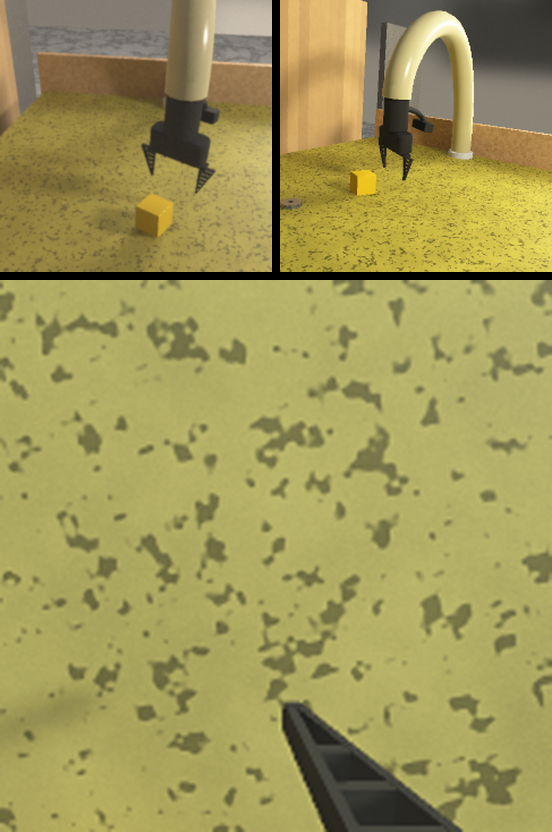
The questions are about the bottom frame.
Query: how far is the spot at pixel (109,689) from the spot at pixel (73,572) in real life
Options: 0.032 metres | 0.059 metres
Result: 0.032 metres
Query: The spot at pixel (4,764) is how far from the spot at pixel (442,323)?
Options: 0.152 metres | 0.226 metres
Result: 0.152 metres
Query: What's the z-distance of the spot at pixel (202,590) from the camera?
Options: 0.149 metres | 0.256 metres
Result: 0.149 metres
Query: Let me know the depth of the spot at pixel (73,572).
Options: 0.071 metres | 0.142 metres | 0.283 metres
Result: 0.142 metres
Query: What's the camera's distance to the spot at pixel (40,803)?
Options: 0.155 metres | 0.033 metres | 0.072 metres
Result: 0.155 metres
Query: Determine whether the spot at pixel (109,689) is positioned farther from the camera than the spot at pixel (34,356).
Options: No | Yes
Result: Yes
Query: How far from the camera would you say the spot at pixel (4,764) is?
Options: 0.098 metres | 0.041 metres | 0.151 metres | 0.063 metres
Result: 0.151 metres
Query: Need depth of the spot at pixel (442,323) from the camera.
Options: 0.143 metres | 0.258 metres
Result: 0.143 metres
